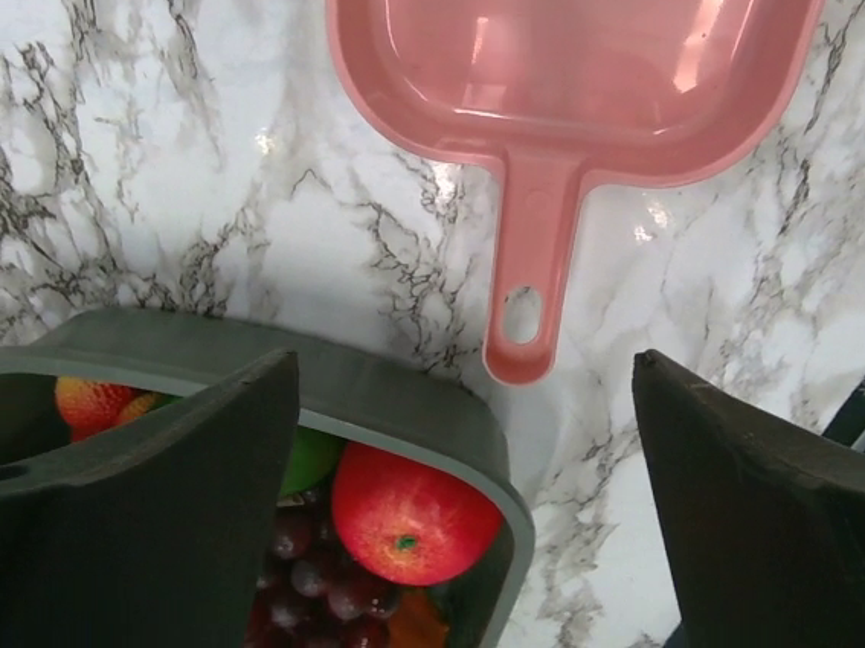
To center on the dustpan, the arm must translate right.
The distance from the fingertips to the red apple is 11.4 cm.
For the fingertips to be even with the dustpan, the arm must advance 10.8 cm.
